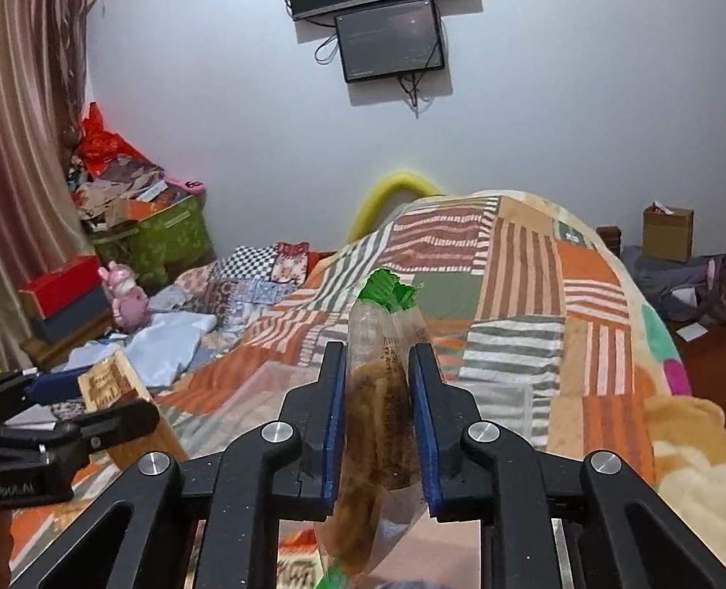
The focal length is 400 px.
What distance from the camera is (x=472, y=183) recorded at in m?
1.560

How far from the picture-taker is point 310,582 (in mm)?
181

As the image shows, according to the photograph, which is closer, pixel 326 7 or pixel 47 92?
pixel 326 7

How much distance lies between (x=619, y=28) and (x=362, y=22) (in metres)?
1.037

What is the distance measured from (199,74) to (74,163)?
2.804 ft

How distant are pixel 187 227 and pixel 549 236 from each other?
160.5cm

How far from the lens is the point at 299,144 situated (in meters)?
1.647

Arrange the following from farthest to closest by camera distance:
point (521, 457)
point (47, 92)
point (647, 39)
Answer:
point (47, 92) > point (647, 39) > point (521, 457)

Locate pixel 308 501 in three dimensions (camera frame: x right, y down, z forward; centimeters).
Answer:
(-1.0, 3.9, 6.7)

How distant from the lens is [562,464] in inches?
2.75

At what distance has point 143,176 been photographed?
1797 mm

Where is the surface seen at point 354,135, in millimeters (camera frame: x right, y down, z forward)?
(-39, -656, 1578)

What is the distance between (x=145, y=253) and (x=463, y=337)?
1482 mm

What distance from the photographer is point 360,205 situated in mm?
1723

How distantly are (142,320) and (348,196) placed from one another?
101.5cm

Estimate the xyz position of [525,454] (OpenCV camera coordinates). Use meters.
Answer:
(0.031, 0.032, 0.070)

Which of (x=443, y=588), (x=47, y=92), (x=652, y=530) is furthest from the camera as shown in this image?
(x=47, y=92)

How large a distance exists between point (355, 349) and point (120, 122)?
2354mm

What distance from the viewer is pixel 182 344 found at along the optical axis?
882 mm

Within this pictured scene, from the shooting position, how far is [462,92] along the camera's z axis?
138.6cm

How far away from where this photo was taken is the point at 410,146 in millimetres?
1547

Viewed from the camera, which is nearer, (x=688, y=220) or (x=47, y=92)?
(x=688, y=220)

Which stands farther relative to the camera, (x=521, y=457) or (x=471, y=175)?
(x=471, y=175)
